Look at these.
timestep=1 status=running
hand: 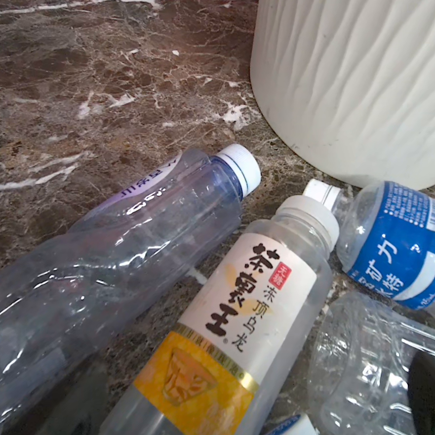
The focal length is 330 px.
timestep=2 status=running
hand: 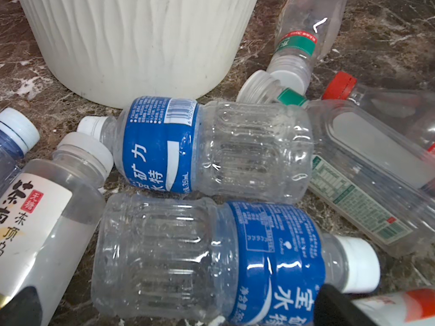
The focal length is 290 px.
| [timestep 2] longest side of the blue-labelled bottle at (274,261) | 159 mm |
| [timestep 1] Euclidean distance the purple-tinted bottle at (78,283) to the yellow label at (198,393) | 70 mm |
